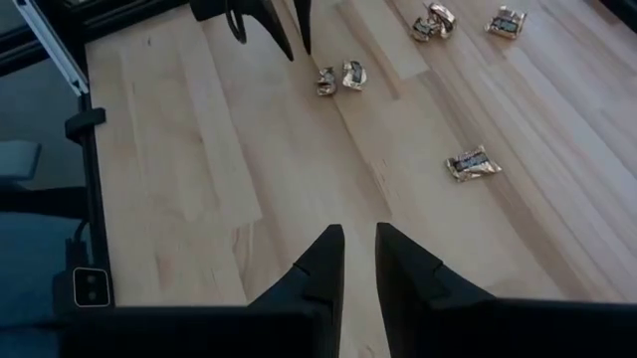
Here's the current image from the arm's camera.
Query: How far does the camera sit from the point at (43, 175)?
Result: 74.2 cm
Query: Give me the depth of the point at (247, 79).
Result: 46.5 cm
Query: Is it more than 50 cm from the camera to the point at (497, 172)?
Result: No
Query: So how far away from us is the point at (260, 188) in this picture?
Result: 39.9 cm
